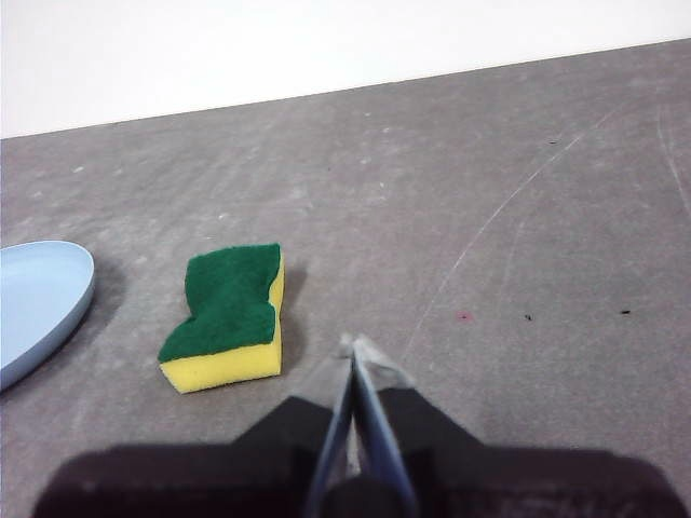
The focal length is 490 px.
- Which is nearer to us in this shot, pixel (339, 368) or pixel (431, 455)?
(A) pixel (431, 455)
(B) pixel (339, 368)
- A
- Tell me the distance from the camera to pixel (305, 362).
(A) 16.7 centimeters
(B) 29.5 centimeters
(C) 9.5 centimeters
- B
- Find the real distance, not the image one, between pixel (305, 362) and pixel (585, 418).
(A) 3.8 centimeters
(B) 1.9 centimeters
(C) 7.6 centimeters
(D) 15.3 centimeters
- D
